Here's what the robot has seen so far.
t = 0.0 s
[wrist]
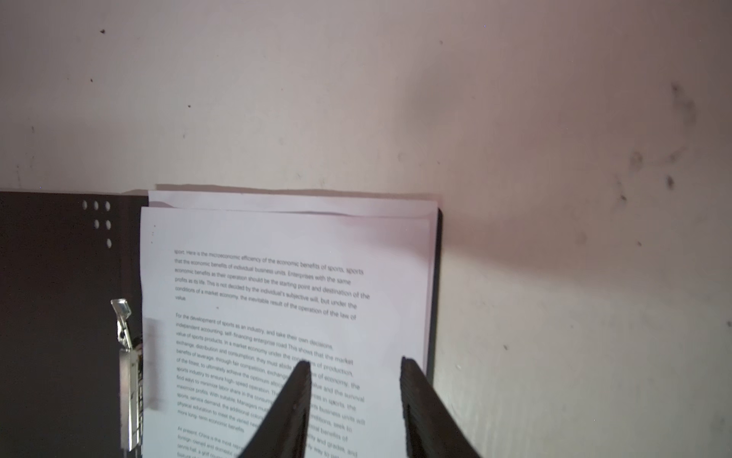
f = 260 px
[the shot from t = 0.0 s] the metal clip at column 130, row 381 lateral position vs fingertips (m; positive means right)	-0.185
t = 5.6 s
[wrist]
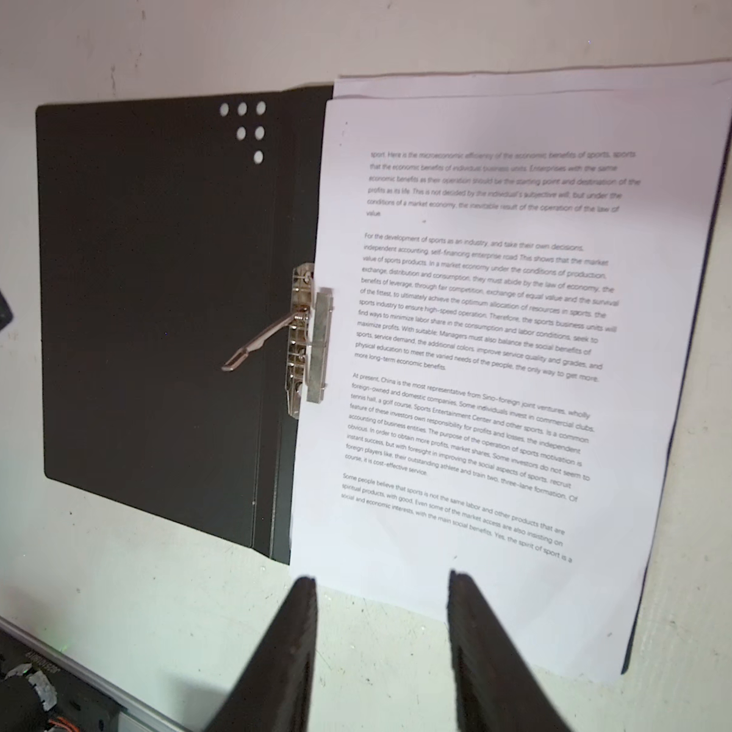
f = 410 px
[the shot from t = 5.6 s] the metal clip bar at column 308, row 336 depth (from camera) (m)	0.280
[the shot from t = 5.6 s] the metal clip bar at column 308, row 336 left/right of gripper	left
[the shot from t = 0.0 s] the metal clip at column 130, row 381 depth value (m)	0.216
